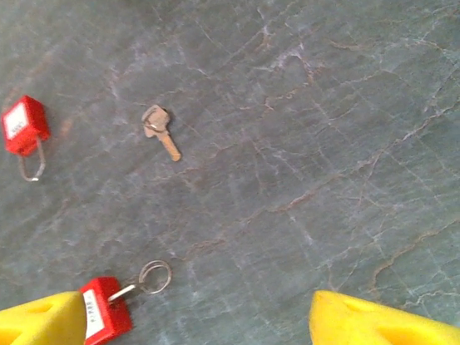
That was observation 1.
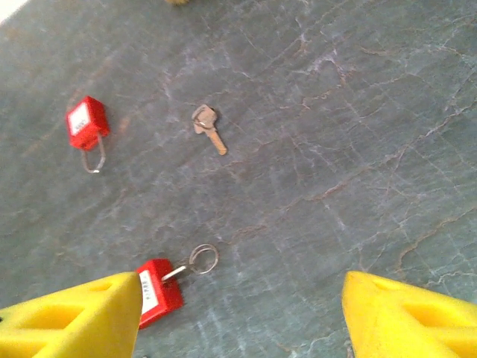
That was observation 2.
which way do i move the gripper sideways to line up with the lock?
left
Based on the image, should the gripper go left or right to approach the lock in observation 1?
left
